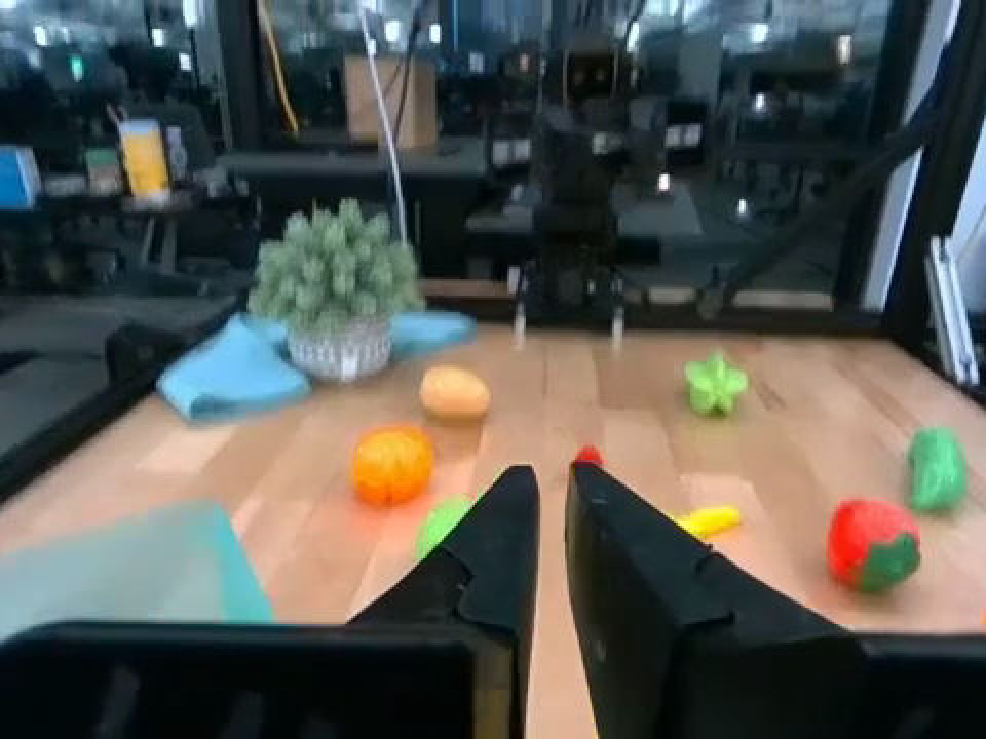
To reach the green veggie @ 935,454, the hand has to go right.
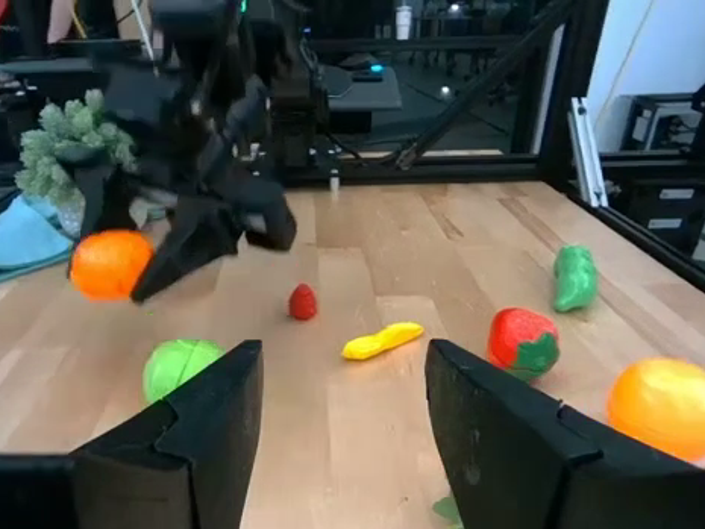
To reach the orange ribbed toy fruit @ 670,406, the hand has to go right.
